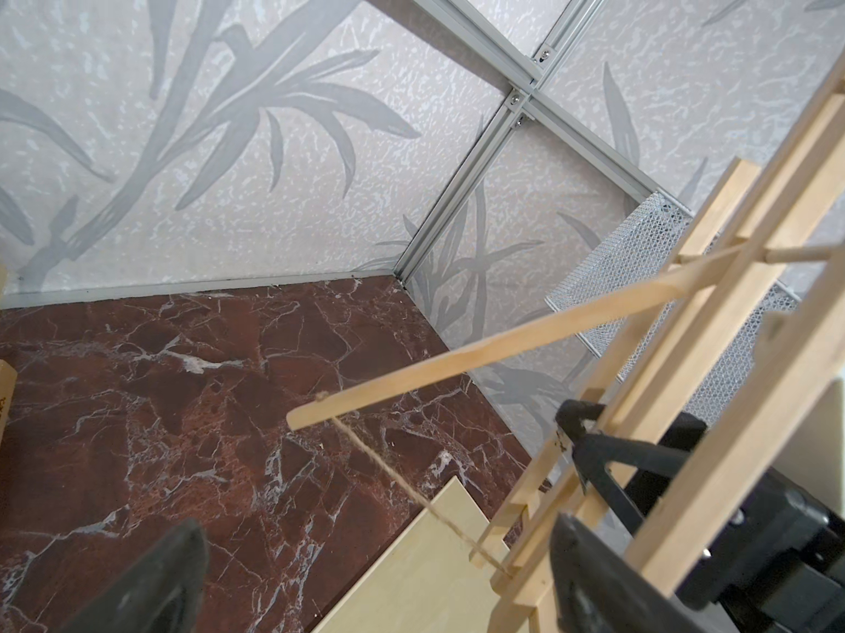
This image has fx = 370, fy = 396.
Does the bare wooden easel lie on the left-hand or right-hand side of the gripper? Tell me briefly. Right, I think.
how far is the bare wooden easel in front of gripper along the direction its pointing
(Unit: inches) Tell me briefly. Roughly 3.7 inches.
As the gripper's camera sees it, which way, up or down, to aim at the bare wooden easel? Tell me briefly. Up, in the camera frame.
